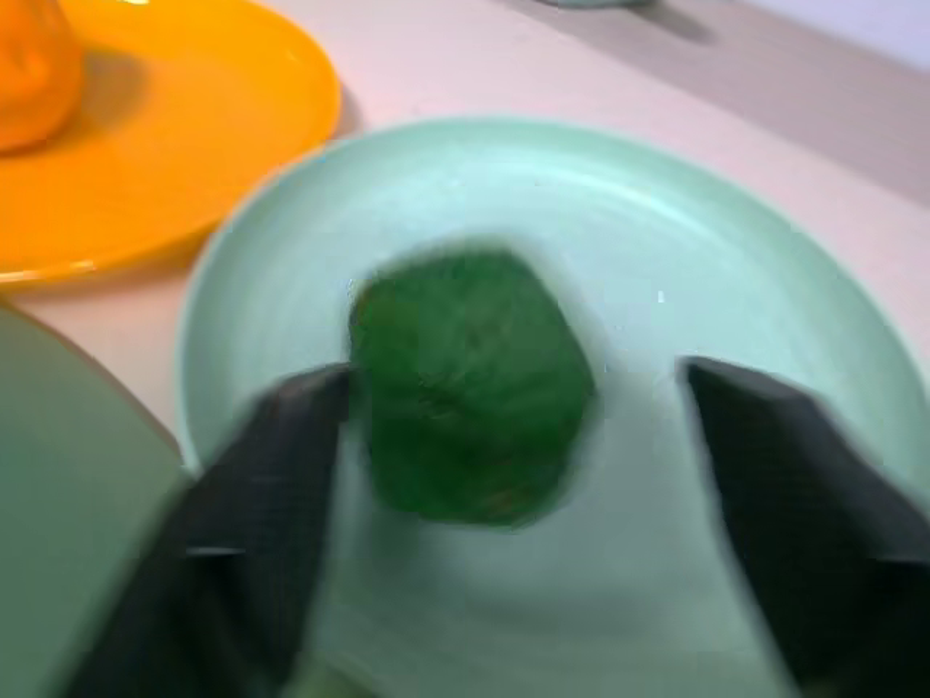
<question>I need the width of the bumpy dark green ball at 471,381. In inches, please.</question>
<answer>1.7 in</answer>
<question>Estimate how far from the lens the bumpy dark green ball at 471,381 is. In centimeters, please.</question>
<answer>10.3 cm</answer>
